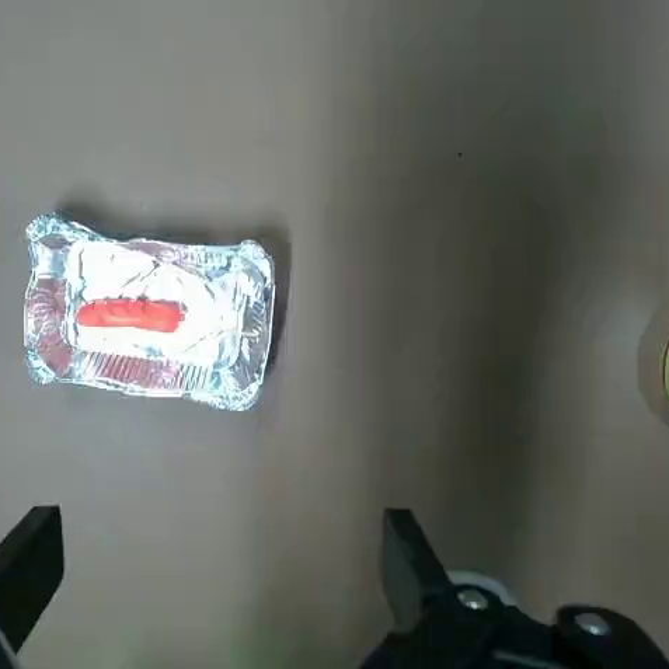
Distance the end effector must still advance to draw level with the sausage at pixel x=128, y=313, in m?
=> 0.365 m
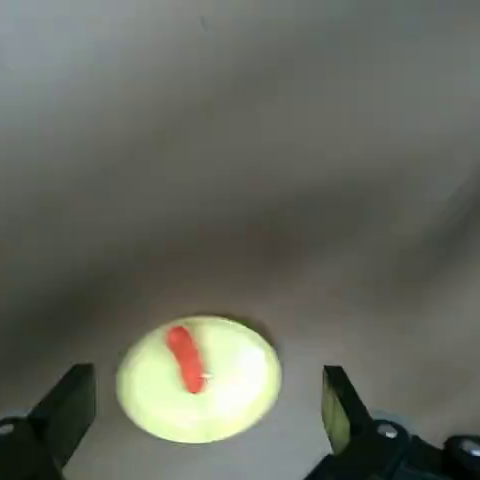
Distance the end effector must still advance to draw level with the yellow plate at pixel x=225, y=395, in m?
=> 0.300 m
